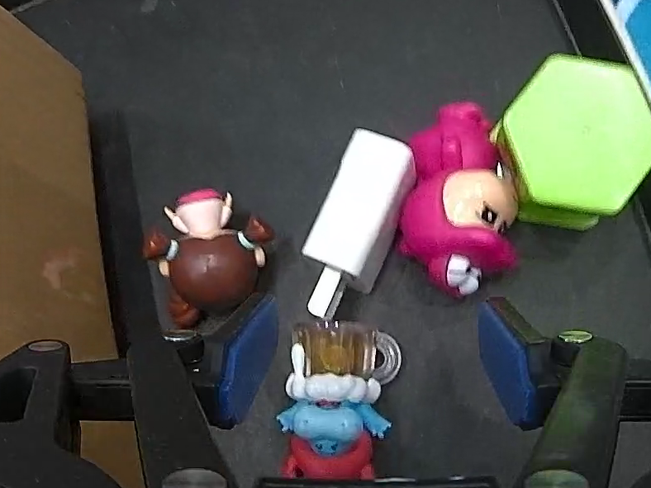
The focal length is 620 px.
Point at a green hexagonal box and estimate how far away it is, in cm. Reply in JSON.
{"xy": [578, 144], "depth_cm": 18.5}
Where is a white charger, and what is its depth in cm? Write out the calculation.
Pixel: (359, 210)
Opposite edges: (316, 317), (393, 138)
Apparent size = √((393 - 316)² + (317 - 138)²) = 195 px
Actual size ≈ 6.6 cm
Distance = focal length × actual size / apparent size = 620 × 6.6 / 195 = 21.0 cm
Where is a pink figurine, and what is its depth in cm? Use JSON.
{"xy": [455, 201], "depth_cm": 20.2}
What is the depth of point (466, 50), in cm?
26.2
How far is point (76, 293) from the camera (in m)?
0.19
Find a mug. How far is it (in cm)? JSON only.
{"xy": [335, 354], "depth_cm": 19.9}
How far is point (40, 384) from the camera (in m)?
0.08
